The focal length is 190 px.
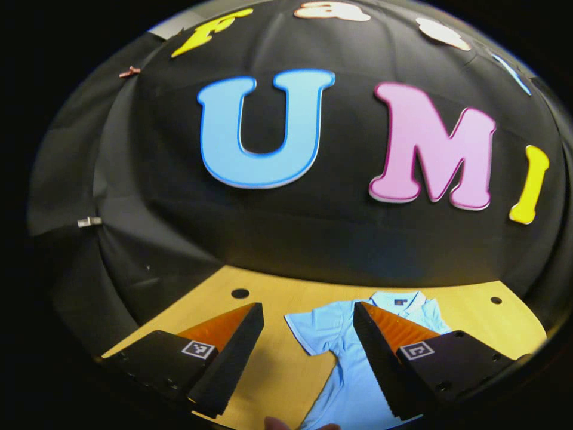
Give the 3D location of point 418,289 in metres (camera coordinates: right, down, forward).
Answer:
(0.409, 0.273, 0.455)

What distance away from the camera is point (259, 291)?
21.34 inches

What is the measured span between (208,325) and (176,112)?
0.584 metres

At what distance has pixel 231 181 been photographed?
44.1 centimetres

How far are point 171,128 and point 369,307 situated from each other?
0.625 metres

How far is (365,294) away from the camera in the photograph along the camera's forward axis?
19.72 inches

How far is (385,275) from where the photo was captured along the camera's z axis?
469 mm

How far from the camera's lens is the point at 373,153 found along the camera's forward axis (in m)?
0.351

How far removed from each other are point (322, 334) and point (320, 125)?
0.535 meters

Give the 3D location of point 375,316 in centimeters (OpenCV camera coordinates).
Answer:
(6.0, 8.1, 10.5)

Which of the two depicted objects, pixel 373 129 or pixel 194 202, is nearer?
pixel 373 129

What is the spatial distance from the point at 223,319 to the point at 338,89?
467 mm

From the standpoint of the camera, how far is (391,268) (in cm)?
45.2

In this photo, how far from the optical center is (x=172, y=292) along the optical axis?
1.877 ft

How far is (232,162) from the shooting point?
0.425 meters

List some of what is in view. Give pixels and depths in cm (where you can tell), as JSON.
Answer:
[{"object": "shirt", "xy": [347, 382]}, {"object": "wall", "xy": [287, 239], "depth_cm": 48.3}]

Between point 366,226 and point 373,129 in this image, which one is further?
point 366,226

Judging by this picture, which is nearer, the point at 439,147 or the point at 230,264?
the point at 439,147
